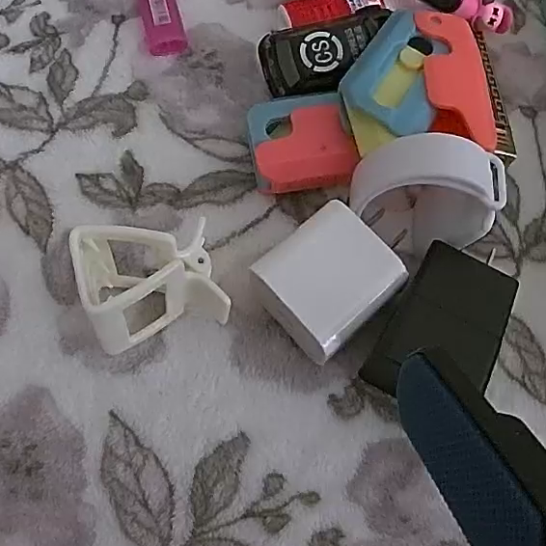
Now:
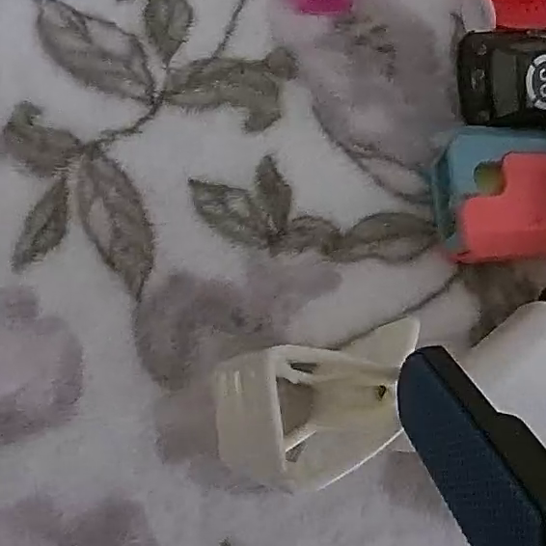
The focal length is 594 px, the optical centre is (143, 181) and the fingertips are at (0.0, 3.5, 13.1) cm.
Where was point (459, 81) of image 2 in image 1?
[264, 73]
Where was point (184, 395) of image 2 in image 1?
[76, 308]
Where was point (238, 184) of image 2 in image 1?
[108, 171]
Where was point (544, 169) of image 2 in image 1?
[326, 112]
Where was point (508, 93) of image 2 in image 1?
[290, 68]
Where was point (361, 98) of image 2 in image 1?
[196, 103]
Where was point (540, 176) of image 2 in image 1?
[323, 118]
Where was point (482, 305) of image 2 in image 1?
[297, 222]
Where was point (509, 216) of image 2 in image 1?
[298, 150]
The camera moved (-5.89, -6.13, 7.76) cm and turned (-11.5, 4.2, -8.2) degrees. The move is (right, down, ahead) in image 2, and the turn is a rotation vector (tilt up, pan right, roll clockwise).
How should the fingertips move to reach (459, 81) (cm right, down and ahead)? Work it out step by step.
In image 1: (264, 73)
Lens distortion: too large to triangulate
Estimated depth ≈ 17.6 cm
Right of the camera ≈ 10.5 cm
Down from the camera ≈ -3.3 cm
Offset = (right, down, depth) − fingertips = (10.5, -3.3, 17.6) − (0.0, 3.5, 13.1) = (10.5, -6.8, 4.5) cm
Between the fingers? no
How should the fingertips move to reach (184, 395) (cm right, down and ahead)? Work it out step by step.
In image 1: (76, 308)
Lens distortion: small
With the camera's turn undone = (76, 308) rotated by (11.5, -4.2, 8.2) degrees = (24, 174)
Disparity in y = 174 − 395 = -221 px
Pixels from centre = 174 − 181 = -7 px
Depth = (focal length × move down − pixels from centre × move ahead) / disparity = (594 × (-6.13) − (-7) × 7.76) / (-221) = (-3641.22 − (-54.32)) / (-221) = -3586.9 / (-221) = 16.2 cm
Right of the camera ≈ 1.2 cm
Down from the camera ≈ 6.1 cm
Offset = (right, down, depth) − fingertips = (1.2, 6.1, 16.2) − (0.0, 3.5, 13.1) = (1.2, 2.6, 3.1) cm
Between the fingers? no
